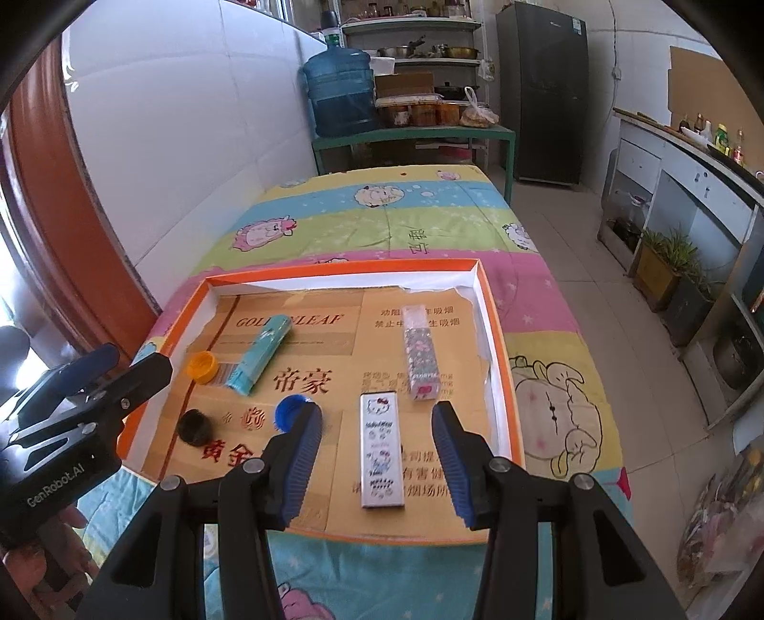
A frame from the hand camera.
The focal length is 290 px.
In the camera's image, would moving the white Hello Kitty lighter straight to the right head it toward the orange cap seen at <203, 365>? No.
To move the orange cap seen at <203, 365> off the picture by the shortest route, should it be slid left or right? Left.
